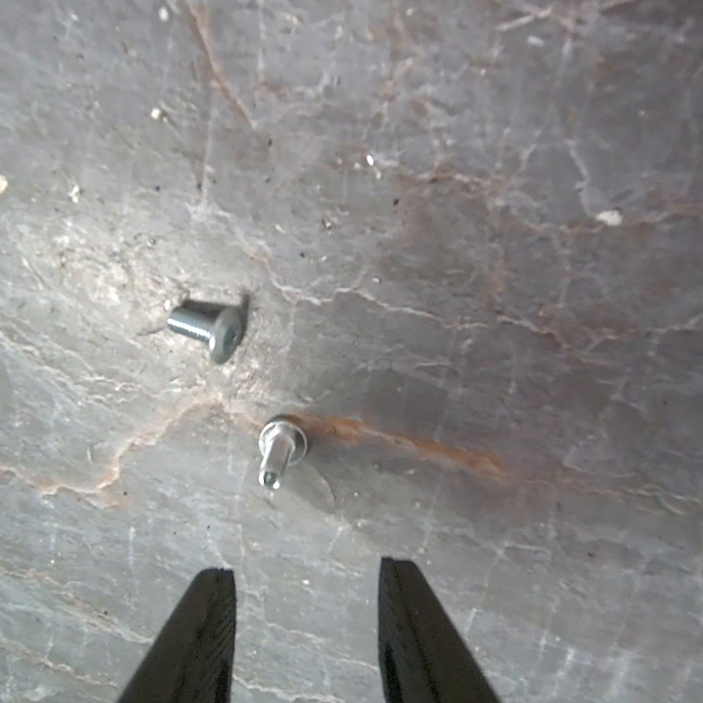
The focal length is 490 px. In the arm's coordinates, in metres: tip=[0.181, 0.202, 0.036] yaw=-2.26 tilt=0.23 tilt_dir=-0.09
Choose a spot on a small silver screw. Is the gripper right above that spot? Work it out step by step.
Small silver screw: at (218, 329)
Spot straight below the gripper: (325, 507)
Offset right in the image: about -0.022 m
Offset up in the image: about 0.047 m
Image right, in the arm's axes = (cos(yaw), sin(yaw)) = (cos(-2.26), sin(-2.26)) = (-0.636, -0.772)
Image up, in the arm's axes = (-sin(yaw), cos(yaw)) = (0.772, -0.636)
Move = offset right * image right + offset up * image up = -0.022 * (-0.636, -0.772) + 0.047 * (0.772, -0.636) = (0.050, -0.013) m
Target = tip + move = (0.181, 0.202) + (0.050, -0.013) = (0.231, 0.189) m
Length of the move = sqrt(0.050^2 + (-0.013)^2) = 0.052 m
Lined up (within 0.02 m)? 0.052 >= 0.02, so no
